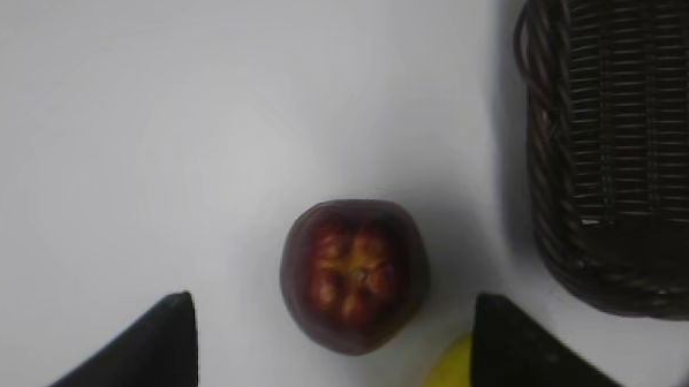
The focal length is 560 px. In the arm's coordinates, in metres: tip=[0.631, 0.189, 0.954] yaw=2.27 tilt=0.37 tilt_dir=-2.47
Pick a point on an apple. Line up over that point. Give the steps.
Apple: pixel (355, 275)
Going straight down, the gripper lands at: (327, 270)
Offset right in the picture ~ 0.012 m
Offset up in the picture ~ -0.002 m
Picture right, in the arm's axes = (cos(yaw), sin(yaw)) = (cos(2.27), sin(2.27)) = (-0.644, 0.765)
Picture up, in the arm's axes = (-sin(yaw), cos(yaw)) = (-0.765, -0.644)
Move = offset right * picture right + offset up * picture up = 0.012 * (-0.644, 0.765) + (-0.002) * (-0.765, -0.644) = (-0.006, 0.010) m
New position = tip + move = (0.631, 0.189) + (-0.006, 0.010) = (0.625, 0.199) m
Distance to move = sqrt((-0.006)**2 + 0.010**2) = 0.012 m
Lined up before the move (within 0.02 m)? 0.012 < 0.02, so yes
